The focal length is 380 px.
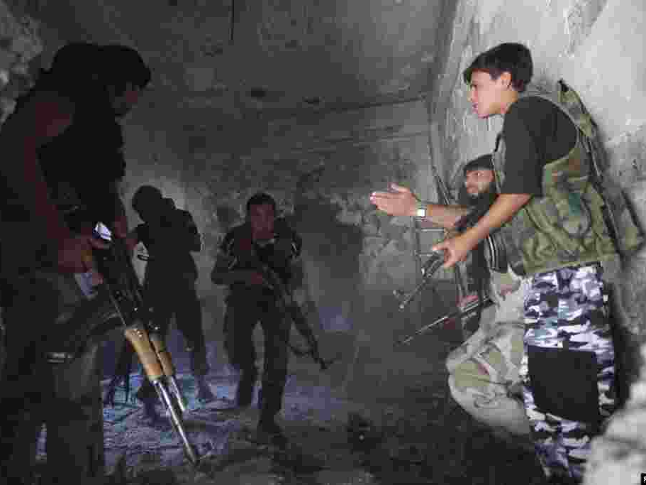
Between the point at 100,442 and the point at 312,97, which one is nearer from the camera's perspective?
the point at 100,442

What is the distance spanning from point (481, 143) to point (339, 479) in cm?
228

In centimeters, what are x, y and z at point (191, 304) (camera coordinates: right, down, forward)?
(-124, 59, 352)

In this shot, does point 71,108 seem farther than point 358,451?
No

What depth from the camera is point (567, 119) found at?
3.82 ft

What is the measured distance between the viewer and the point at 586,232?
1097mm

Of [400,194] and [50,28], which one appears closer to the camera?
[400,194]

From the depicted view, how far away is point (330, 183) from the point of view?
573 cm

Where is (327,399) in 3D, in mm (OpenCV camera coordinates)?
(33, 1380, 3350)

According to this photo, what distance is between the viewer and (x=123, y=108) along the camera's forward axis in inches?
73.8

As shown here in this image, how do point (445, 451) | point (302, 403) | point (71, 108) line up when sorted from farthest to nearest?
point (302, 403)
point (445, 451)
point (71, 108)

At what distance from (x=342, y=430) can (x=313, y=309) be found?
108 inches

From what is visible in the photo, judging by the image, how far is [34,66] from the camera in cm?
121

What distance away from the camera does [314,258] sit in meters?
5.80

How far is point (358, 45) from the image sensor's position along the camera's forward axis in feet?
12.9

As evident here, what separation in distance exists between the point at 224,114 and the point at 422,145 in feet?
9.36

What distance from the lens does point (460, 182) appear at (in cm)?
378

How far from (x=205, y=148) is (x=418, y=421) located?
195 inches

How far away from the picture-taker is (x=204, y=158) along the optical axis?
596 centimetres

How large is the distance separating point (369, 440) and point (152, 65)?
420 centimetres

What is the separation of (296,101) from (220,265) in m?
2.96

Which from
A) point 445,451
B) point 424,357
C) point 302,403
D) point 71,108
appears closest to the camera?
point 71,108

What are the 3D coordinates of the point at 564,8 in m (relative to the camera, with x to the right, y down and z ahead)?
(0.86, -0.84, 1.39)
